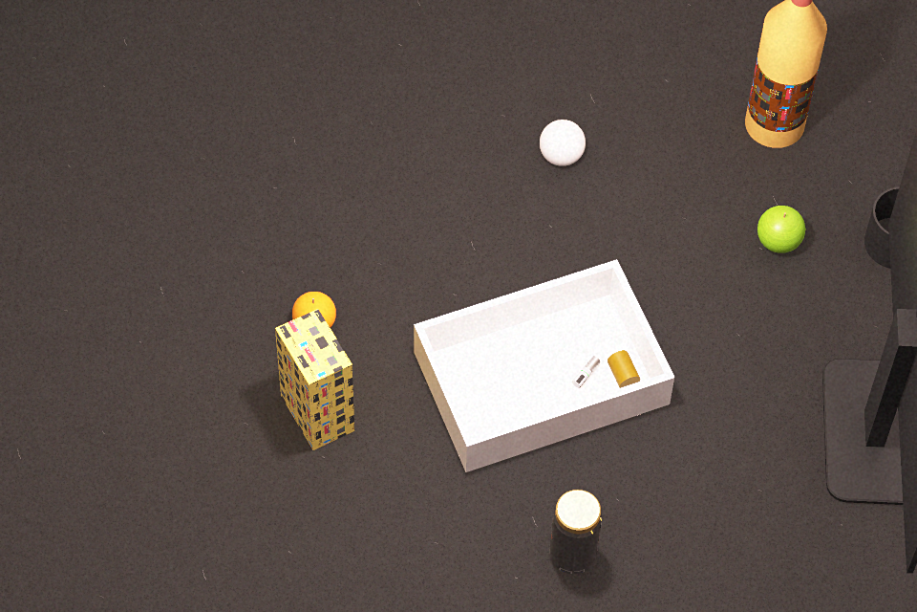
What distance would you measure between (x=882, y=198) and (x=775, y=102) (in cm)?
20.4

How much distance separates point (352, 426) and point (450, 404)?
0.145m

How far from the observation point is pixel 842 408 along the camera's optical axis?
348.5 centimetres

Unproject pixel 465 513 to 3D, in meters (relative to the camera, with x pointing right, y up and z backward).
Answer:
(0.010, -0.278, -3.403)

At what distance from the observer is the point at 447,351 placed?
352.9 cm

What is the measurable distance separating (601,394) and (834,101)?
2.022 feet

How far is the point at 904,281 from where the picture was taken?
3365mm

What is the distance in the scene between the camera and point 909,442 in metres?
3.264

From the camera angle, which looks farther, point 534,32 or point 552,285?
point 534,32

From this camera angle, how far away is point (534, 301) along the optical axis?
3.517 meters

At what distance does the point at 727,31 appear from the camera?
3830mm

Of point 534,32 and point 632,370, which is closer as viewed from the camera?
point 632,370

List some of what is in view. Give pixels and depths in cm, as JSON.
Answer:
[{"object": "cylinder", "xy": [623, 368], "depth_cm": 348.4}, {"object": "battery", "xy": [586, 371], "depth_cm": 350.0}]

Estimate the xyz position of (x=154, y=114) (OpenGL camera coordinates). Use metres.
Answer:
(-0.446, 0.281, -3.732)

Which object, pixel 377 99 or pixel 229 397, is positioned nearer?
pixel 229 397

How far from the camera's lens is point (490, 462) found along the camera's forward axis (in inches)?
135.32

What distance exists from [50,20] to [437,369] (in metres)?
0.869

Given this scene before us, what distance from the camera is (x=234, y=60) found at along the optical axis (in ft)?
12.419
